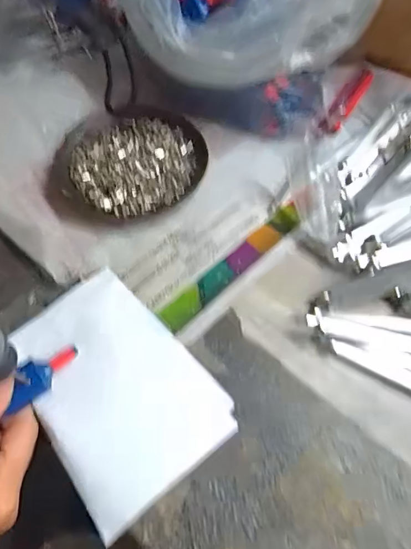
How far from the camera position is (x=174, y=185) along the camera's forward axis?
0.326 m

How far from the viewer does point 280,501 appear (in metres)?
0.232

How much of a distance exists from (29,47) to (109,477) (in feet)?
1.330

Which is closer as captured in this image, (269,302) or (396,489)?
(396,489)

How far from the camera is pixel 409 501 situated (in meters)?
0.231

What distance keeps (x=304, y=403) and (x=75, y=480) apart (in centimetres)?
14.0

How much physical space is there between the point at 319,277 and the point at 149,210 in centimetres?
13.3

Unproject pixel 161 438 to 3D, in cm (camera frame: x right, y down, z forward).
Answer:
(-2.6, 9.6, 24.8)

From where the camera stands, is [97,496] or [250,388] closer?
[97,496]

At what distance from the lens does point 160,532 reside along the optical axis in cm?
22.1

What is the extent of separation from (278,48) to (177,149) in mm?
106

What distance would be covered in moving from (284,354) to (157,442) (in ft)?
0.314

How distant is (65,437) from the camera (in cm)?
24.8

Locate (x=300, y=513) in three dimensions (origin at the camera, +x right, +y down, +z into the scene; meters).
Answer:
(0.051, 0.129, 0.229)

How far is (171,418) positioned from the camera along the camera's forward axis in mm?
252

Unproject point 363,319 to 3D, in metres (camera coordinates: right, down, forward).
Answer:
(0.103, 0.030, 0.278)

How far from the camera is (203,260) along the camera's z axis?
0.309m

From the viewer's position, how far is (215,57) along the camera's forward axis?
0.308 m

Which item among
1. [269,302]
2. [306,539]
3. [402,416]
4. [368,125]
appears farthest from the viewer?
[368,125]

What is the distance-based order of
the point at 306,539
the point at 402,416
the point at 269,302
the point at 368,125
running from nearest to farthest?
the point at 306,539 < the point at 402,416 < the point at 269,302 < the point at 368,125

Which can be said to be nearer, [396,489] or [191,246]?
[396,489]

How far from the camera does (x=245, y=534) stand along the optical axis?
22.2 centimetres

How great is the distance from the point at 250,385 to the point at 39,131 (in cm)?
26.5
